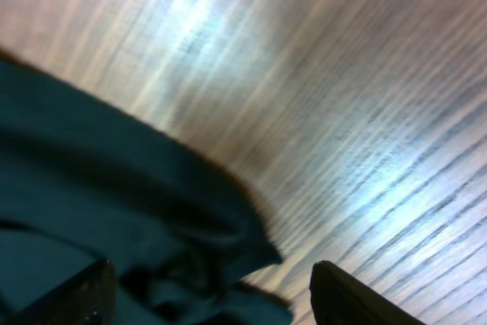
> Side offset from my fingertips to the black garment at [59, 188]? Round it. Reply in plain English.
Centering the tool tip on the black garment at [59, 188] calls for a sideways translation of 8 cm to the left.
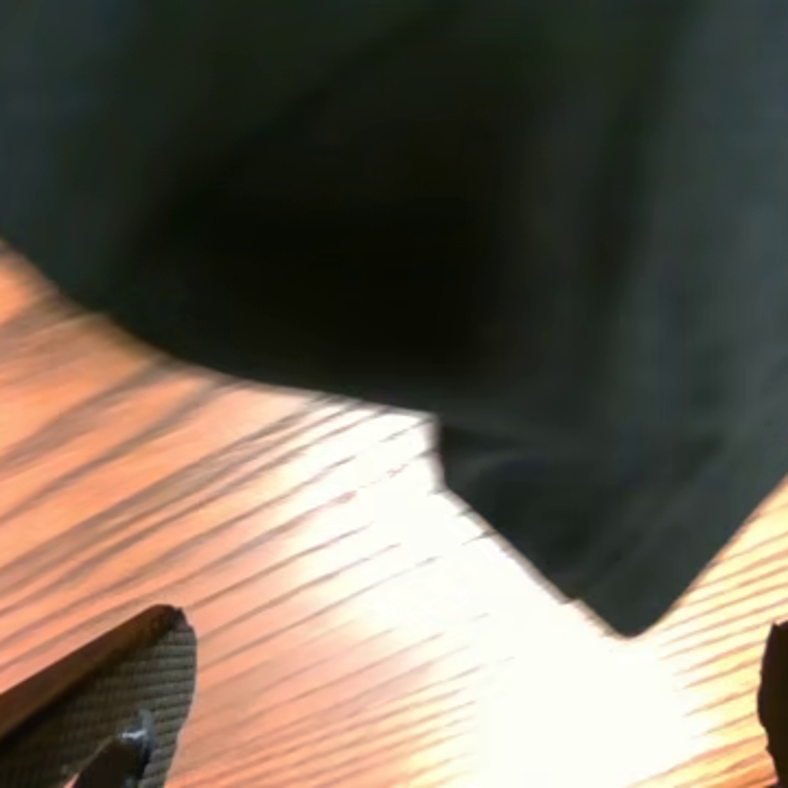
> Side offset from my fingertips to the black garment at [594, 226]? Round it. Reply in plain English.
Centering the tool tip on the black garment at [594, 226] calls for a sideways translation of 2 cm to the right.
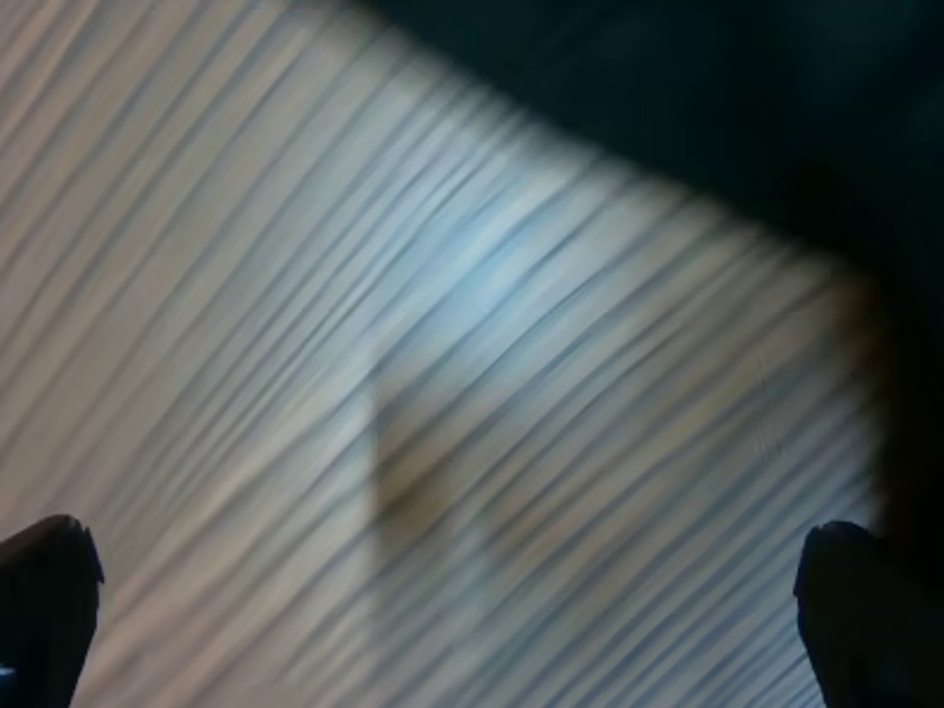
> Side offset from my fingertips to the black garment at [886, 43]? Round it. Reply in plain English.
Centering the tool tip on the black garment at [886, 43] calls for a sideways translation of 9 cm to the right.
